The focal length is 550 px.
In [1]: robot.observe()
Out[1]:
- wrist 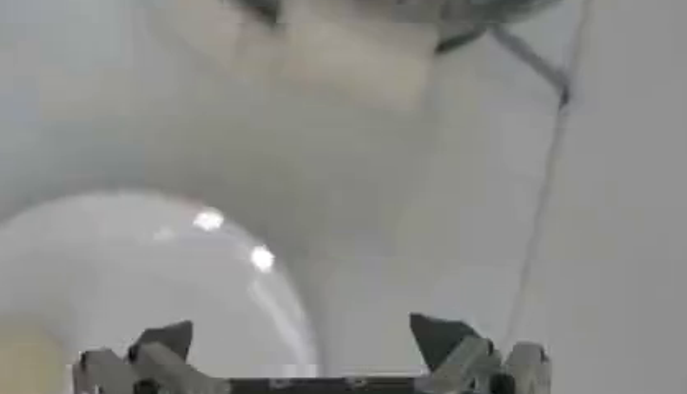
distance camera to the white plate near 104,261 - 38.9 cm
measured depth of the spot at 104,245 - 38.7 cm
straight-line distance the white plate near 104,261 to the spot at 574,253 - 46.2 cm
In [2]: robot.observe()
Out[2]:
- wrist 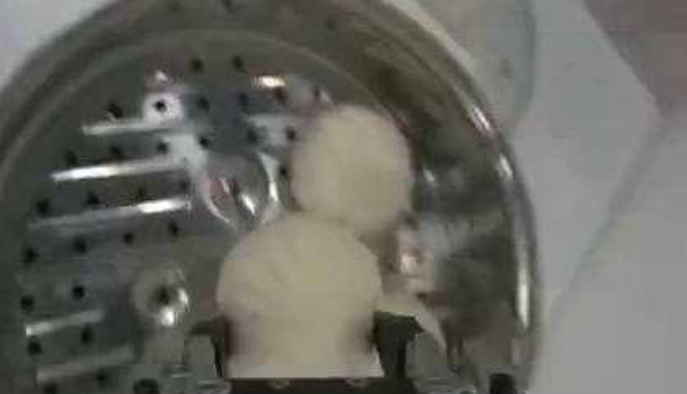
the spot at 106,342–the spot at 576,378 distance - 45.6 cm
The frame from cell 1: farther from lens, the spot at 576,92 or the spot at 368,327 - the spot at 576,92
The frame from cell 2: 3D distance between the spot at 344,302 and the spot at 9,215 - 17.4 cm
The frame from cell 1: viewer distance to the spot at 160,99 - 42.0 cm
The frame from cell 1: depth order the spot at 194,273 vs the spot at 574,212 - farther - the spot at 574,212
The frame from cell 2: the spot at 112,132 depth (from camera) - 28.1 cm
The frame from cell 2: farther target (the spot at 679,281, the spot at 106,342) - the spot at 679,281
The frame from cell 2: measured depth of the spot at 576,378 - 54.9 cm
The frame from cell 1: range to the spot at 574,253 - 59.1 cm
